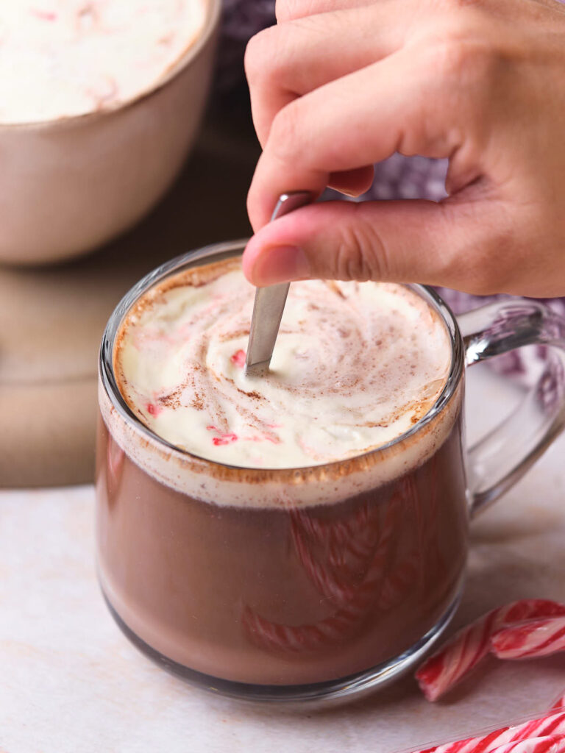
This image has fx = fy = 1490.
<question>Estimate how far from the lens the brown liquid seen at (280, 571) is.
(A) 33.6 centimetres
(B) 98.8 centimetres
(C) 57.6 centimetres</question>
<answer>A</answer>
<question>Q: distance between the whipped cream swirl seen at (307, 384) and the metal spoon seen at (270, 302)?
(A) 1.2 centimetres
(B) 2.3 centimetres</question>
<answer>B</answer>
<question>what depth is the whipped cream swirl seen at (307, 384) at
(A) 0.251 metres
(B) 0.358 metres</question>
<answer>B</answer>
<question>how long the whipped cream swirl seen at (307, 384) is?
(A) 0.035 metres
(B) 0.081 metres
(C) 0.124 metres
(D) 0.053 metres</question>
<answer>B</answer>
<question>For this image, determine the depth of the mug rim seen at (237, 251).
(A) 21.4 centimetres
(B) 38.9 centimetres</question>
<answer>B</answer>
